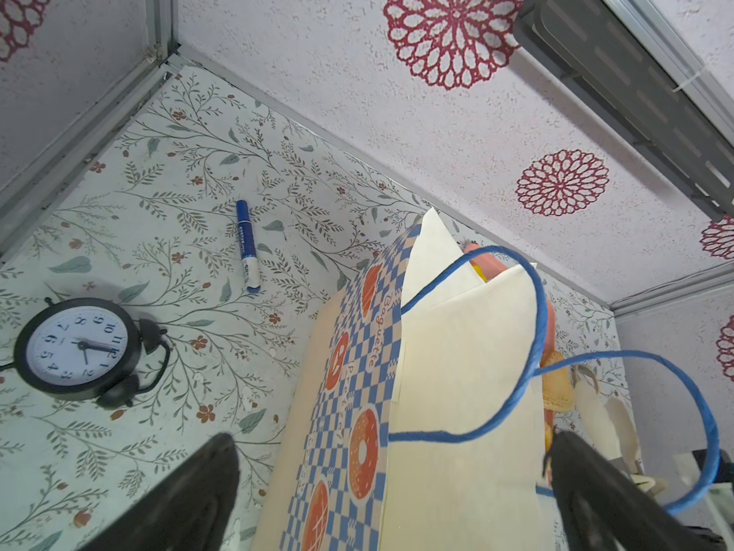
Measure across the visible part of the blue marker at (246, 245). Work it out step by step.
Physical size ≈ 13.1 cm
Edges: (240, 200), (254, 293)
Size in pixels = sqrt((254 - 240)^2 + (293 - 200)^2) = 94 px
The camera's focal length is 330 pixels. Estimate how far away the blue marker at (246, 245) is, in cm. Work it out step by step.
Depth = focal length * physical size / size in pixels = 330 * 13.1 / 94 = 46.0 cm
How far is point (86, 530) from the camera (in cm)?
29.5
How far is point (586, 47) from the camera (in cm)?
40.6
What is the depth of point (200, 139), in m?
0.49
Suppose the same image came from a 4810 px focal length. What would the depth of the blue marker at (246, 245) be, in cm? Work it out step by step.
Depth = focal length * physical size / size in pixels = 4810 * 13.1 / 94 = 670.3 cm
